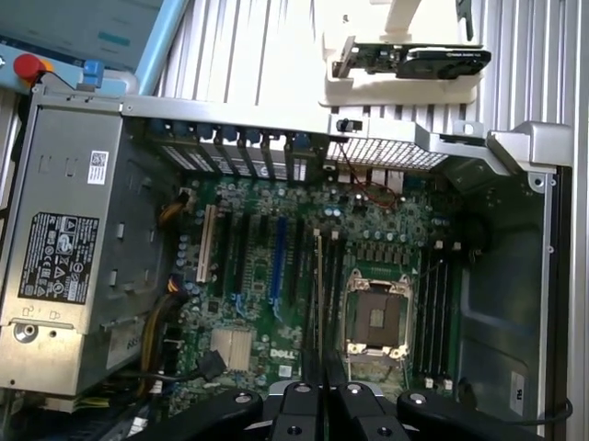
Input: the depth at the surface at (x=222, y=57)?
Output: 45.9 cm.
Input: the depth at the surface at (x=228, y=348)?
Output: 39.3 cm.
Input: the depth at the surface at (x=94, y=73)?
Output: 28.3 cm.
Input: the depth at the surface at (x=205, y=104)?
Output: 27.3 cm.
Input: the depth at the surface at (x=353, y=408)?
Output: 9.7 cm.
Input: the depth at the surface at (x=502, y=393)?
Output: 31.1 cm.
